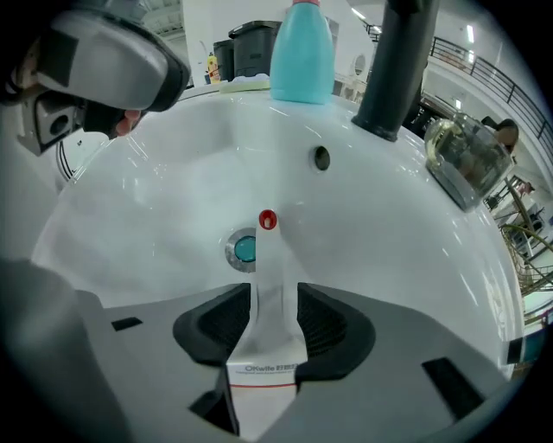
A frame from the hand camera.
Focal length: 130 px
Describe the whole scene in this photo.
A wide-angle view looks into a glossy white sink, with gripper parts along the bottom and another piece of robotic equipment at the upper left. A bottle, a black upright fixture and a clear glass container are around the sink's far rim. Behind them is a bright indoor space with ceiling lights and a railing.
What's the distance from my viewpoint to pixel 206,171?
22.2 cm
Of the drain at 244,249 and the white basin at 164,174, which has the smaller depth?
the drain
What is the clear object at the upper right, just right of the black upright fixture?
A glass container
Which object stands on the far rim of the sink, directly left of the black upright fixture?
A teal bottle
